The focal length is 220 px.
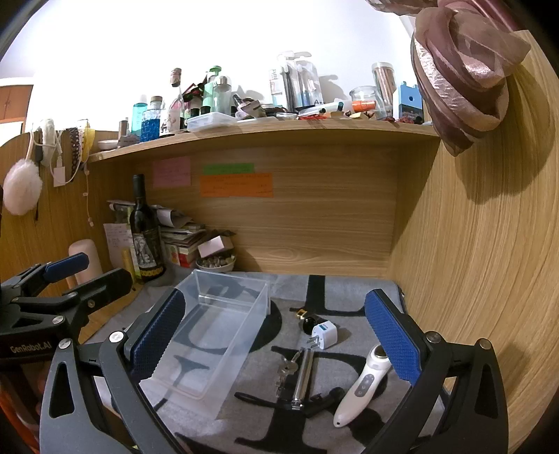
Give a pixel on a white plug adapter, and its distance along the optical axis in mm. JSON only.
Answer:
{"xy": [323, 335], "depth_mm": 301}

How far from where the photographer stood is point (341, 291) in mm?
460

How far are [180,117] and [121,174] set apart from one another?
33.4cm

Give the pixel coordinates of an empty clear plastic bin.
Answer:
[224,300]

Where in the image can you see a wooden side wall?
(472, 262)

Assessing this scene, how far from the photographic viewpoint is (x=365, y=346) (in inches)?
11.77

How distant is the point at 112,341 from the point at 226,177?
532 millimetres

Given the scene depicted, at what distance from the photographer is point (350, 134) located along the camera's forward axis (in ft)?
1.049

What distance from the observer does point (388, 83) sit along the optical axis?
34.0cm

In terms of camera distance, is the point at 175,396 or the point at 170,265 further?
the point at 170,265

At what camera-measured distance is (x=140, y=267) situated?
1.463 ft

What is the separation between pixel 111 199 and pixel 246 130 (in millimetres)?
486

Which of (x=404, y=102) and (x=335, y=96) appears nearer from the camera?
(x=404, y=102)

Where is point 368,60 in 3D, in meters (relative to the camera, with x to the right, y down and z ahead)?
(0.254, -0.454, 0.396)

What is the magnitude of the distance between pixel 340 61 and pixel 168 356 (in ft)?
2.463

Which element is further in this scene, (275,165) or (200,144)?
(275,165)

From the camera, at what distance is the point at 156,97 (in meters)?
0.358

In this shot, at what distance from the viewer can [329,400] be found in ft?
0.661

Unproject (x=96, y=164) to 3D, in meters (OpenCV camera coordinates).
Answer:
(-0.486, -0.184, 0.422)

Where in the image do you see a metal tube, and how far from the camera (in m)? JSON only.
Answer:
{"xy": [302, 377], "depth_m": 0.244}

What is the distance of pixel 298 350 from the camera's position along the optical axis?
0.310 meters
